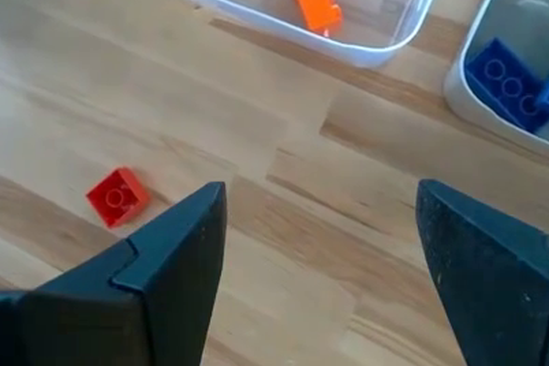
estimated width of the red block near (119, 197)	3.7 centimeters
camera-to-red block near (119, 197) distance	32.9 centimeters
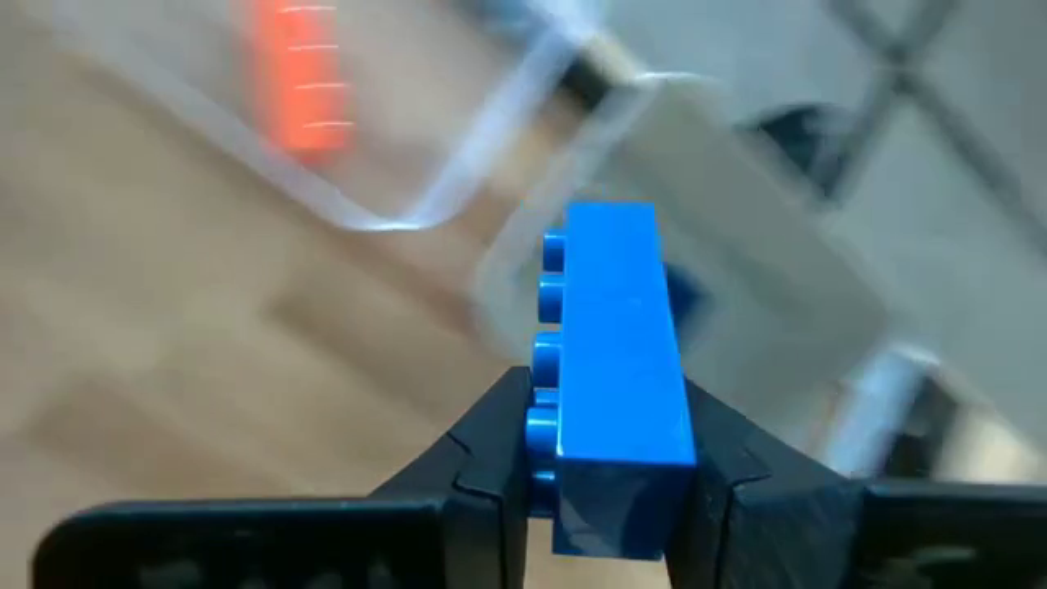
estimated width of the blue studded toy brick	2.2 centimeters
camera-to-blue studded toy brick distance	7.9 centimeters
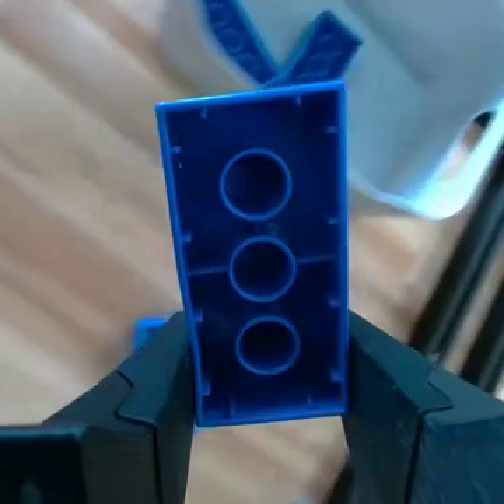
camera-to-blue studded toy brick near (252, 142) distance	8.2 centimeters
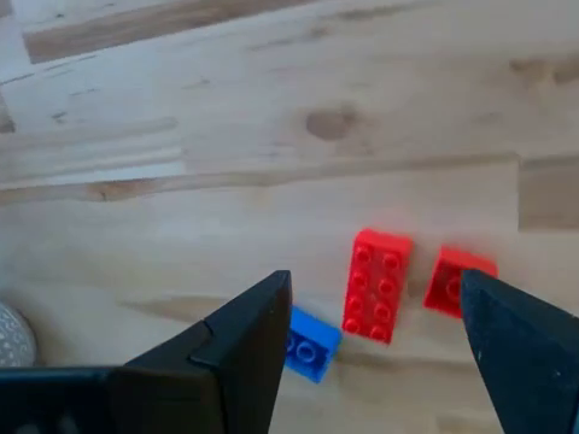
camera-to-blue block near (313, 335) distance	25.7 centimeters
